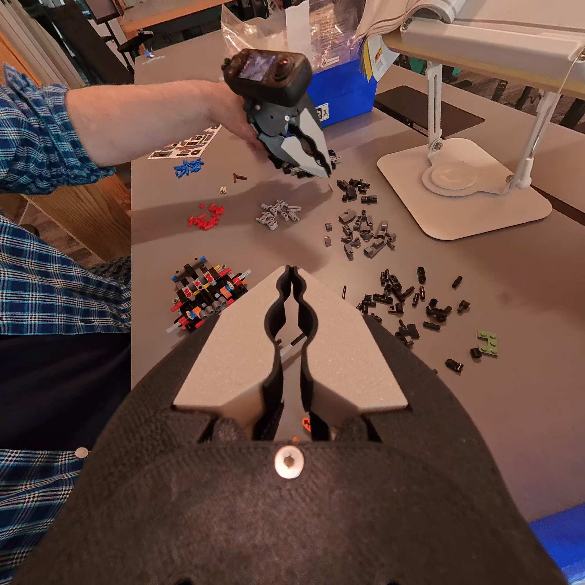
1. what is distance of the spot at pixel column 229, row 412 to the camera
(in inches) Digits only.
2.5
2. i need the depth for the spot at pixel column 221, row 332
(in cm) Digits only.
8.6
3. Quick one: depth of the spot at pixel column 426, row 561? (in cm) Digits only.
3.8
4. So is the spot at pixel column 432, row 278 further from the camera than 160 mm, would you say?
Yes.
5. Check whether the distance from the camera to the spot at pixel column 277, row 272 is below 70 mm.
No.
